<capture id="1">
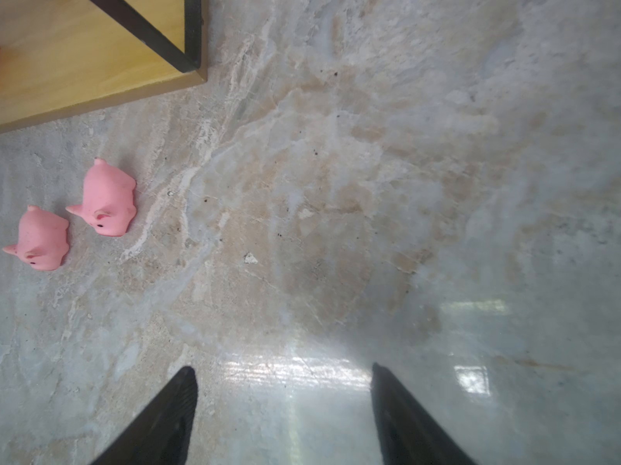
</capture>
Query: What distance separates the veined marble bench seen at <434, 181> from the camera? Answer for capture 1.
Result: 131 mm
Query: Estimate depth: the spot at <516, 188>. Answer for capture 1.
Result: 123 mm
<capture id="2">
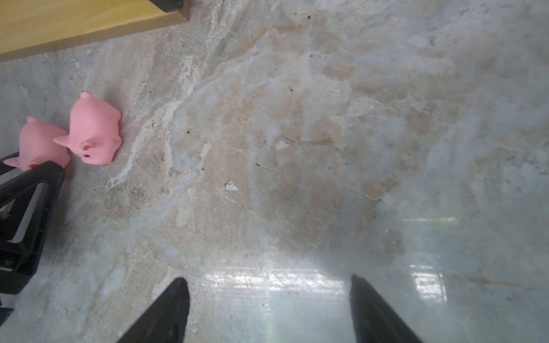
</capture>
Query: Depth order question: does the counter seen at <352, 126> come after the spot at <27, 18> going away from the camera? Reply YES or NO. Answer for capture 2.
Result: NO
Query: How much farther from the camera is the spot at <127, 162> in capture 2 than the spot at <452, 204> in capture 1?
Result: 54 mm
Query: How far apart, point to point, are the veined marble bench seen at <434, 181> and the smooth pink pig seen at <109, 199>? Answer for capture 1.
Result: 194 mm
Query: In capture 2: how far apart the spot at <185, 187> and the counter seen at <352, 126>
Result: 117 mm
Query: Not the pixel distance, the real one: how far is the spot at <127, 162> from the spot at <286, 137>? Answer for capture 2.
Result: 128 mm
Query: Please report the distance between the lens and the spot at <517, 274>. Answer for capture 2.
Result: 116 mm
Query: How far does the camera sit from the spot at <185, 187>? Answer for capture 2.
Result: 169 mm
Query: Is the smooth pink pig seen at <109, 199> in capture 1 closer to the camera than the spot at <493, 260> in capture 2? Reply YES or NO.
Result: NO
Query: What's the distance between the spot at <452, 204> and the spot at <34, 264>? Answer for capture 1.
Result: 290 mm
